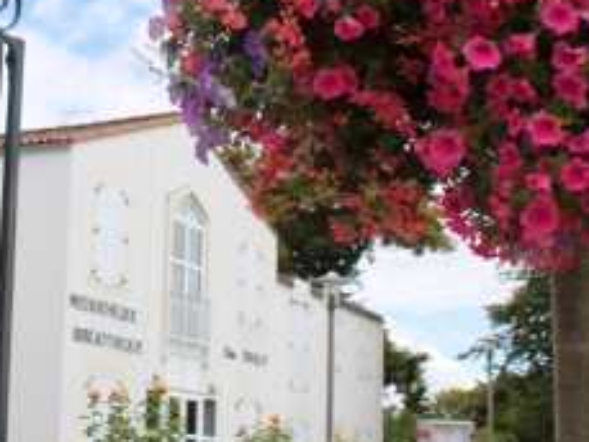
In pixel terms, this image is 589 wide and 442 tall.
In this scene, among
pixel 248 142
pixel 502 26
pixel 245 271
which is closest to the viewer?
pixel 502 26

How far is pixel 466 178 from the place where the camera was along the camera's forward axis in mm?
2690

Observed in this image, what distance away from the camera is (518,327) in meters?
36.3

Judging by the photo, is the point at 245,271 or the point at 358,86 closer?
the point at 358,86

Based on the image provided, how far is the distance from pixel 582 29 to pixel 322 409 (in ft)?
98.7

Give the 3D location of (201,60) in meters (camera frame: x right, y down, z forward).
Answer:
(-0.22, -0.38, 2.91)

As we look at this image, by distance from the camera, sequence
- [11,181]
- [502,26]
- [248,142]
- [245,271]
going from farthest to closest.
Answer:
1. [245,271]
2. [11,181]
3. [248,142]
4. [502,26]

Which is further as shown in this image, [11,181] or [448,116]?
[11,181]

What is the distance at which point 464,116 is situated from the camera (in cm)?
250

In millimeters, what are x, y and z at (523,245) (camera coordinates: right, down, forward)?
(466, 51, 2643)

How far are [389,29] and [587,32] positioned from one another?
1.36 feet

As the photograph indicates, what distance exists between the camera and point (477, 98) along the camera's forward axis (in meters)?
2.48

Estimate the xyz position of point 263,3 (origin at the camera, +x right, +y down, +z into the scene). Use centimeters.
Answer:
(-7, -48, 277)

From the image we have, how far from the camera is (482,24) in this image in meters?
2.43

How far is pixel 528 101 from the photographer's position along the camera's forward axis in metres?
2.39

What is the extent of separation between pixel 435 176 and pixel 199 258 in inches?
901

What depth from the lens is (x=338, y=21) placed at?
2.52m

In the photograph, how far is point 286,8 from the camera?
8.60 feet

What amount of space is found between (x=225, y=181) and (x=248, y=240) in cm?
167

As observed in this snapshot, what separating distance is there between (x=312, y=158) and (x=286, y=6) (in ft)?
1.52

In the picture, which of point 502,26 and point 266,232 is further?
point 266,232

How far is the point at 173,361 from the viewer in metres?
24.3

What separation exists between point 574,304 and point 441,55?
112 centimetres
